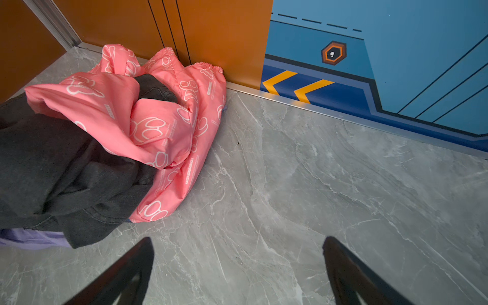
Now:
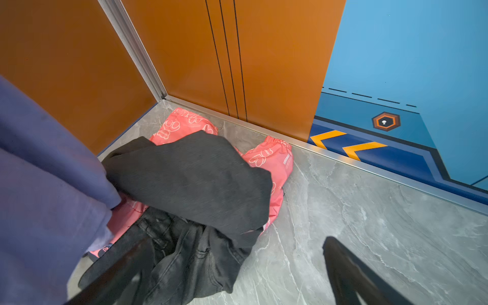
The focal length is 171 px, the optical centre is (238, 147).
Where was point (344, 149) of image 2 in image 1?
[295, 92]
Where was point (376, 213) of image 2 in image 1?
[325, 148]
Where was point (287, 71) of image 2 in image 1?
out of view
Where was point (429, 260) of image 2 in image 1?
[366, 180]
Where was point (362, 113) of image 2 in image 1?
[312, 45]
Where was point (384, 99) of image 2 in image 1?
[333, 24]
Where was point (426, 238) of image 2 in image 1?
[364, 163]
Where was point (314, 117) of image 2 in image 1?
[265, 55]
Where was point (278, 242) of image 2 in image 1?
[235, 191]
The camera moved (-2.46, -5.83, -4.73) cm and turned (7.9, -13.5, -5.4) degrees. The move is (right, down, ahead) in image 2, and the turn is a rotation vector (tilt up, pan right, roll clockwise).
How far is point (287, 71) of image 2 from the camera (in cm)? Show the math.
Same point in image 1: out of view, so can't triangulate
Estimated depth ≈ 38.5 cm
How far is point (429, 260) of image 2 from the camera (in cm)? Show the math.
Same point in image 1: (366, 180)
Lens distortion: small, but non-square pixels can throw off triangulation
Estimated depth ≈ 29.9 cm
